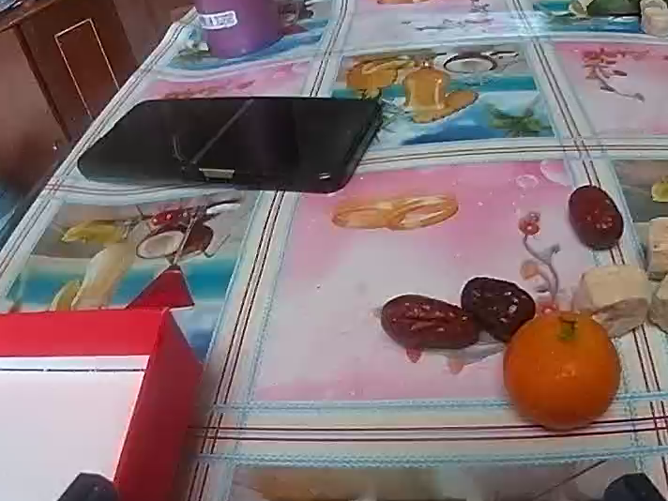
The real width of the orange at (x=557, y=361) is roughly 3.3 centimeters.
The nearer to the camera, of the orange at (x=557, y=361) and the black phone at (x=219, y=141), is the orange.
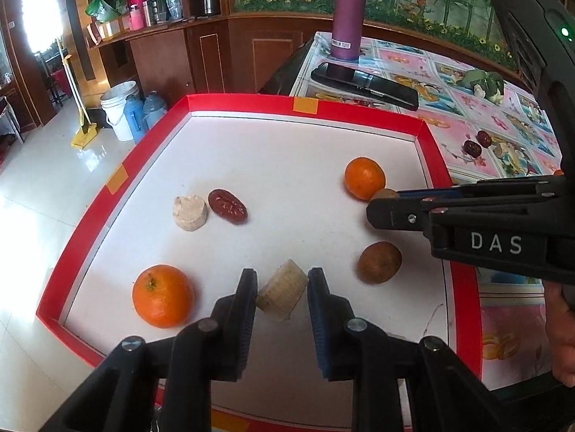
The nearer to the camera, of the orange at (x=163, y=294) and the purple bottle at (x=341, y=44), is the orange.
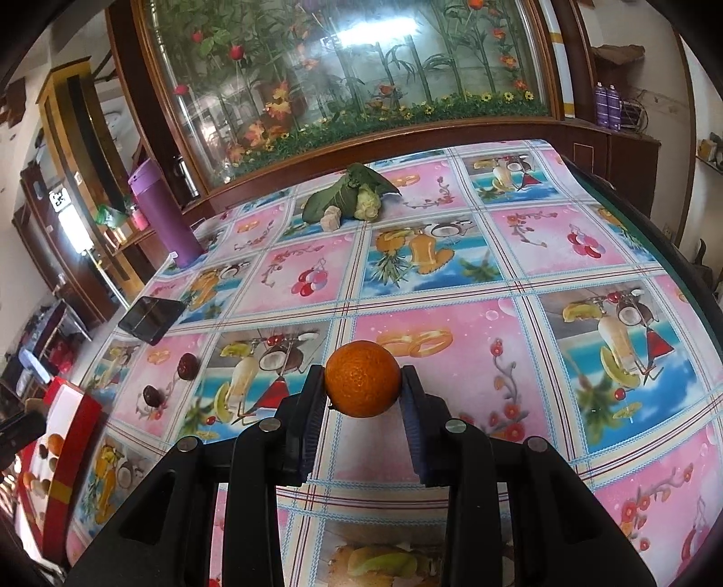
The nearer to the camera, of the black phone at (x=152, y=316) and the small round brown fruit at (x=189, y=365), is the small round brown fruit.
